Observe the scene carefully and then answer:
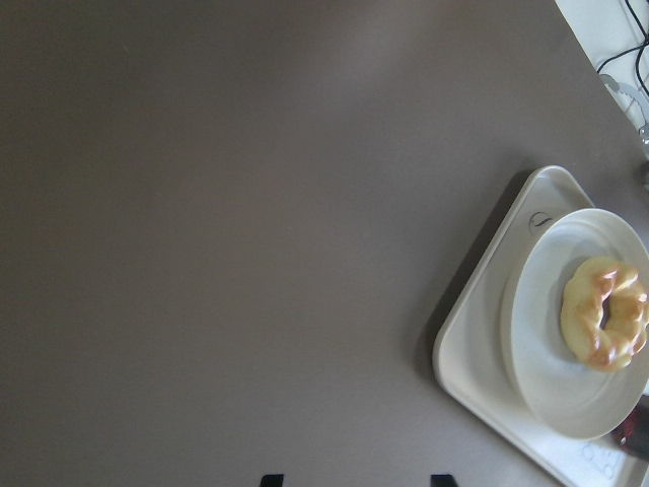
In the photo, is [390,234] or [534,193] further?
[534,193]

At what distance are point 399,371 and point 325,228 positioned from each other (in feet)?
0.37

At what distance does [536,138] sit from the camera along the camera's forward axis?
39.0 centimetres

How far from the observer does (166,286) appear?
0.24m

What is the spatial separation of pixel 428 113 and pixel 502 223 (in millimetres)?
109

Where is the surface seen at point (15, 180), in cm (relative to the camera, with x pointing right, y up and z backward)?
(-13.5, 2.9, -20.5)

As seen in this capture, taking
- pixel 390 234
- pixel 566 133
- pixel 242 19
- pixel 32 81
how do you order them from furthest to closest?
pixel 566 133 > pixel 390 234 > pixel 242 19 > pixel 32 81

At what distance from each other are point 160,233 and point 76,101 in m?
0.07

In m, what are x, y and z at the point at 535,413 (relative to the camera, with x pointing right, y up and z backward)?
(0.164, -0.130, -0.366)

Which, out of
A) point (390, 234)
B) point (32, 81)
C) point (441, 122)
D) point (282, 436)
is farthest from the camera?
point (441, 122)

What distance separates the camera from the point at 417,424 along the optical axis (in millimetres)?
328

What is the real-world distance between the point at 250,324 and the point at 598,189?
0.36m

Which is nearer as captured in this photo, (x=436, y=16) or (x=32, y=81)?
(x=32, y=81)

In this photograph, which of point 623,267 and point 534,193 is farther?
point 623,267

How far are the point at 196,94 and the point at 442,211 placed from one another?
0.609 ft

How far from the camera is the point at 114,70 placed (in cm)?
22.3

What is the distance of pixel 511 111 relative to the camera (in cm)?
37.2

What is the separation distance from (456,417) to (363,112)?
0.751ft

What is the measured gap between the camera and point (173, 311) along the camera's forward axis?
242 millimetres

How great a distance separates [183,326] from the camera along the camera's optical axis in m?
0.24

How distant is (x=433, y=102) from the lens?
330 mm

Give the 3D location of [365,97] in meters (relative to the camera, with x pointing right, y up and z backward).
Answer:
(0.026, 0.094, -0.300)

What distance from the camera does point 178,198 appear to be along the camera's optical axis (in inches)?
9.48
